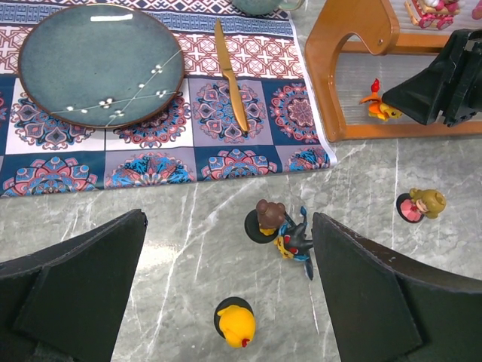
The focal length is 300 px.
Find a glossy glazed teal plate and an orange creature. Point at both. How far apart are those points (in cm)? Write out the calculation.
Glossy glazed teal plate: at (101, 65), depth ~ 41.6 cm
Orange creature: at (379, 109), depth ~ 42.6 cm
Offset in the image plane ~ 40.4 cm
Depth offset = 42.6 - 41.6 = 1.0 cm
Distance = sqrt(offset in the image plane**2 + depth offset**2) = sqrt(40.4**2 + 1.0**2) = 40.4 cm
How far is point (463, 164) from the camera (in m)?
0.490
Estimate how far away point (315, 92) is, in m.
0.476
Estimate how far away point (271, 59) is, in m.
0.490
